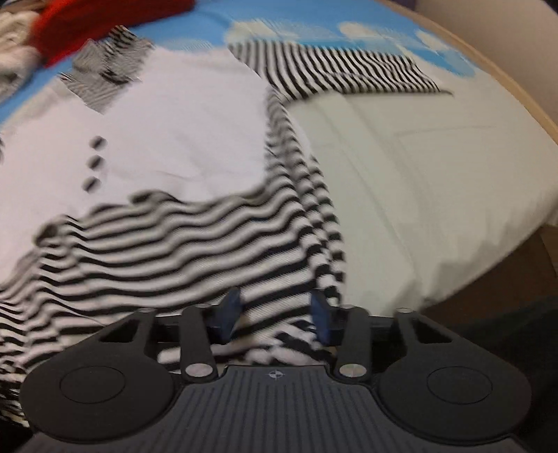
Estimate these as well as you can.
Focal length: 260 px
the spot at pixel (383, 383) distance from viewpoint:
1.9 inches
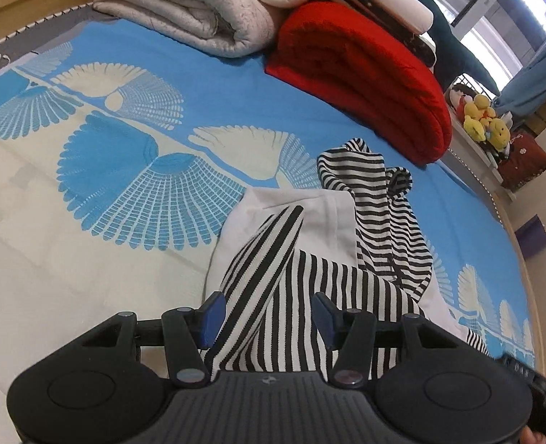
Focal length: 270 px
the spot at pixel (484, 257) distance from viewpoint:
25.7 inches
